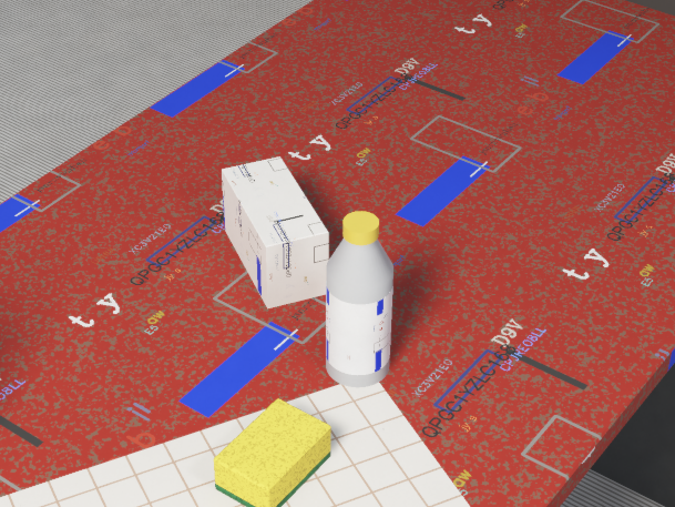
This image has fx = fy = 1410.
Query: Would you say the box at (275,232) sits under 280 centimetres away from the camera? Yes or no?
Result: Yes
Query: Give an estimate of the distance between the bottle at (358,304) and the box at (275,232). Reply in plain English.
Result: A string stretched from the bottle at (358,304) to the box at (275,232) would measure 15 centimetres.
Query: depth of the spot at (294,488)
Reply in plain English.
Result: The distance from the camera to the spot at (294,488) is 114 centimetres.
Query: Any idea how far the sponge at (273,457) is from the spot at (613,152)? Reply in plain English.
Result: A straight line from the sponge at (273,457) to the spot at (613,152) would be 60 centimetres long.
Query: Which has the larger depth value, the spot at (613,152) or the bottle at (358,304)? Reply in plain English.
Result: Depth comparison of the spot at (613,152) and the bottle at (358,304): the farther is the spot at (613,152).
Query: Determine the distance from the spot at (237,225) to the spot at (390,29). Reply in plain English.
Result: The spot at (237,225) and the spot at (390,29) are 48 centimetres apart.
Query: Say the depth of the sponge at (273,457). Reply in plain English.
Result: The sponge at (273,457) has a depth from the camera of 113 centimetres.
